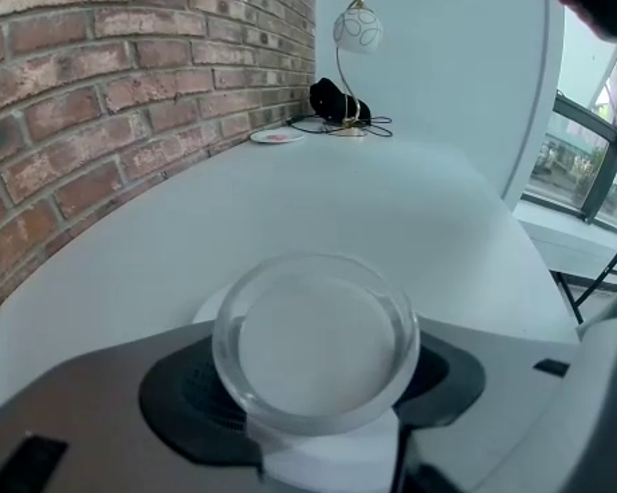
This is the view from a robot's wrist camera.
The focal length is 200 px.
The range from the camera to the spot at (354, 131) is 54 cm.
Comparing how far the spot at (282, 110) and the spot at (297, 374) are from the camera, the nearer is the spot at (297, 374).
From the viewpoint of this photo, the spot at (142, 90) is 22 cm away.
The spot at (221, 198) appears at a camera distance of 27 cm.
